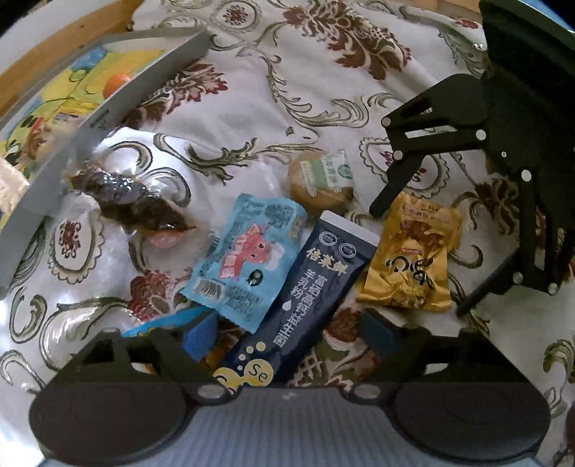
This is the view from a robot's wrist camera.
- real distance the flowered cloth near (323,90) to the grey tray near (119,104): 212 millimetres
- the grey tray near (119,104) z-depth: 175 millimetres
- the point at (102,287) depth (from camera): 131 millimetres
- camera-to-flowered cloth near (323,90) distance: 256 millimetres
- the gold packet near (413,259) depth value: 157 millimetres
- depth to the point at (383,145): 218 millimetres
- nearer the camera, the point at (383,148) or the long dark sachet near (306,295): The long dark sachet near (306,295)
- camera depth of the light blue packet near (248,259): 163 millimetres
